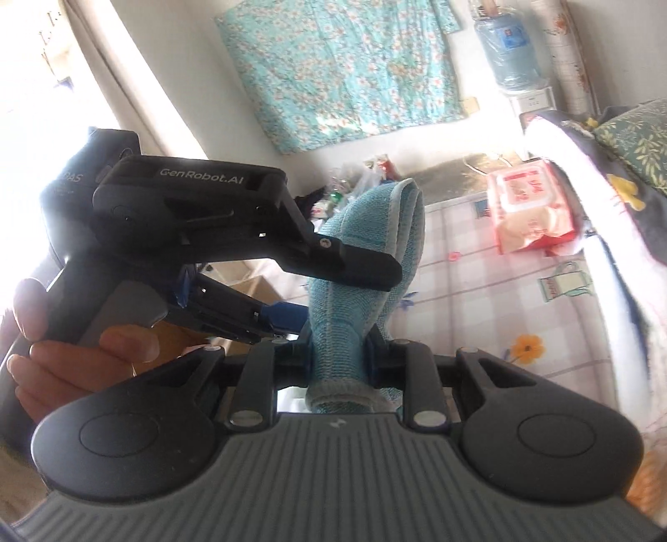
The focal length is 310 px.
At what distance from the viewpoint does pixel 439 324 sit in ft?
1.241

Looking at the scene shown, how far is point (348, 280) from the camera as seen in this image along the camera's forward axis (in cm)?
11.8

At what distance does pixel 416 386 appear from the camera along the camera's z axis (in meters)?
0.070

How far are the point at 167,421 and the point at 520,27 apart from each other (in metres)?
1.789

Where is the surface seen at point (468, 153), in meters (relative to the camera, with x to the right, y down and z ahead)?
(0.842, -0.660, 1.827)

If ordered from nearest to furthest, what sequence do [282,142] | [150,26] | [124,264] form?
[124,264], [150,26], [282,142]

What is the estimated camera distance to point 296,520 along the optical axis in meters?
0.033

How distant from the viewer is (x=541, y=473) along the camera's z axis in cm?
3.6

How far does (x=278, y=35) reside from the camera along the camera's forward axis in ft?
5.333

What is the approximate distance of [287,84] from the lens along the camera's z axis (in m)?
1.837

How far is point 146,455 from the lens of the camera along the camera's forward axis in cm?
4.1

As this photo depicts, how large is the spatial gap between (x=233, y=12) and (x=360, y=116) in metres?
1.172

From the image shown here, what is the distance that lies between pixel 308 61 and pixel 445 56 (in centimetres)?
84.4

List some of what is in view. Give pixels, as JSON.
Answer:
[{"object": "water dispenser", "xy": [513, 63]}]

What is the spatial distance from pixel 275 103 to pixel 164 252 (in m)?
2.132

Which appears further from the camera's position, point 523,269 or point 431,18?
point 431,18

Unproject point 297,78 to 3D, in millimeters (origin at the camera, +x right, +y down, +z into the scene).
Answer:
(-266, -1153, 1799)

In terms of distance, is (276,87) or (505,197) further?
(276,87)
